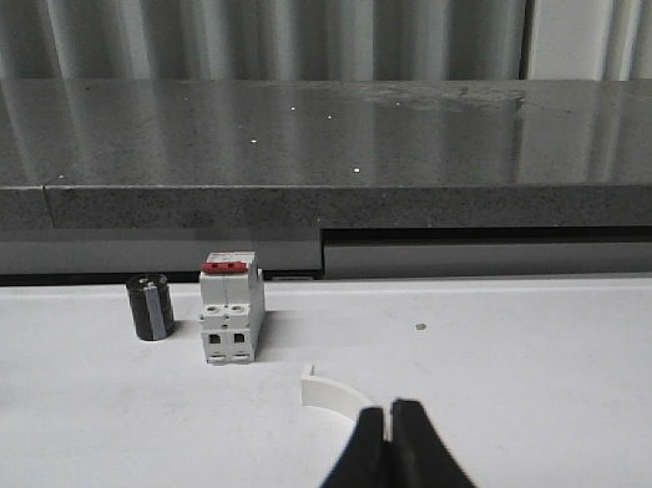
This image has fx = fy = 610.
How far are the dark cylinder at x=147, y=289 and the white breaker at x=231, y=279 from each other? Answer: 3.0 inches
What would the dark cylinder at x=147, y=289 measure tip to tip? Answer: 2.0 inches
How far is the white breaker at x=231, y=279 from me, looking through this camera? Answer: 17.2 inches
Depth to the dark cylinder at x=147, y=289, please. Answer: 18.3 inches
